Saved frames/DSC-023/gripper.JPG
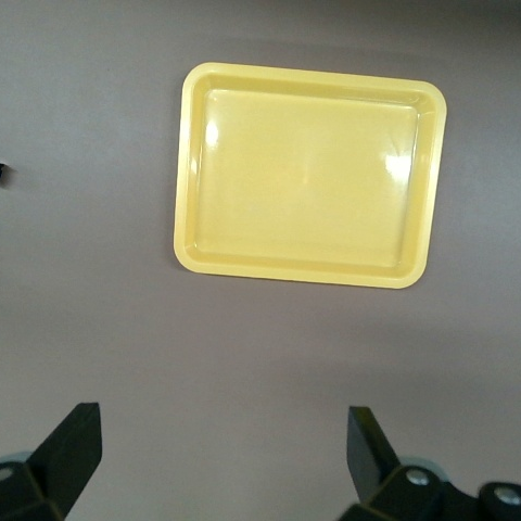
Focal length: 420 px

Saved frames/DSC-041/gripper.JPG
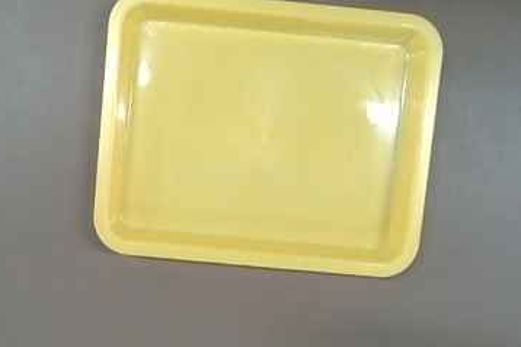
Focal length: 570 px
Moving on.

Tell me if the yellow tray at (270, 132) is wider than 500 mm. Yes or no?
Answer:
No
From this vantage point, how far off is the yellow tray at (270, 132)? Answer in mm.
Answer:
589 mm
